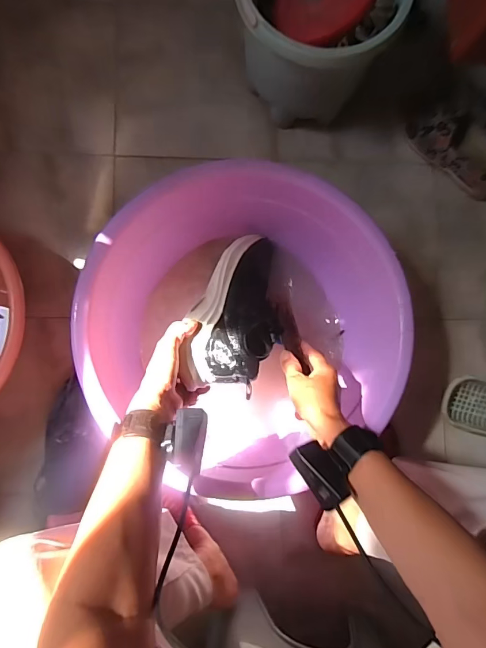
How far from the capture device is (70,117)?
0.741 metres

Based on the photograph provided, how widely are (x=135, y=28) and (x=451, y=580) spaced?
3.146ft

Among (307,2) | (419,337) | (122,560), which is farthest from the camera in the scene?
(419,337)

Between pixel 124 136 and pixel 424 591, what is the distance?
2.618 feet

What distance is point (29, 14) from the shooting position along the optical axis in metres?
0.758

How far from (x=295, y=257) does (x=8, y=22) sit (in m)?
0.670

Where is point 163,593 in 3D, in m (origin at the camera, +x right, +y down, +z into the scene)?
(-0.085, 0.289, 0.409)

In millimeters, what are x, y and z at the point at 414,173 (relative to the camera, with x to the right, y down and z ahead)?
(317, -275, 756)

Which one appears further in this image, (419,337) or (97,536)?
(419,337)

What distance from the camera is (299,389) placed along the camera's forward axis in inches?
19.08

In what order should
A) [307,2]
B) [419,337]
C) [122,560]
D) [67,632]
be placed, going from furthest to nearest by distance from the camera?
[419,337] → [307,2] → [122,560] → [67,632]

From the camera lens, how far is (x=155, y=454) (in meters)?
0.399

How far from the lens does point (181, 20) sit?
78.0cm

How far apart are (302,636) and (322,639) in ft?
0.111

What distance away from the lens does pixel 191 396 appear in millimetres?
541

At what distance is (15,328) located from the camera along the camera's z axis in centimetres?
57.6

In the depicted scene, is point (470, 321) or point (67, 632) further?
point (470, 321)

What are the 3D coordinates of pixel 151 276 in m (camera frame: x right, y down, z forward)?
(-0.145, -0.072, 0.634)

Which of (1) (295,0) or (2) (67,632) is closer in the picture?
(2) (67,632)

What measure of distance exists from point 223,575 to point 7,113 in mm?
853

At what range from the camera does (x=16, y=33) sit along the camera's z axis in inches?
29.67

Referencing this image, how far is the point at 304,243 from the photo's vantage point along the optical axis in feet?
2.147

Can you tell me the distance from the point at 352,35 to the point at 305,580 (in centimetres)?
85.8
